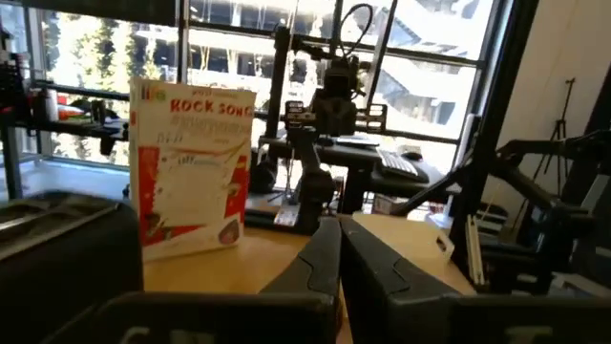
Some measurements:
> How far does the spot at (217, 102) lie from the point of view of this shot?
551 millimetres
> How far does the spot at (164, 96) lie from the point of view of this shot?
504 millimetres
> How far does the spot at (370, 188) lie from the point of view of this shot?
1168 millimetres
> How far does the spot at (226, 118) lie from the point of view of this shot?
572 millimetres
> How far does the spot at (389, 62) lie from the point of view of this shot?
3664 millimetres
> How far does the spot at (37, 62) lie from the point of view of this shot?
3417 millimetres
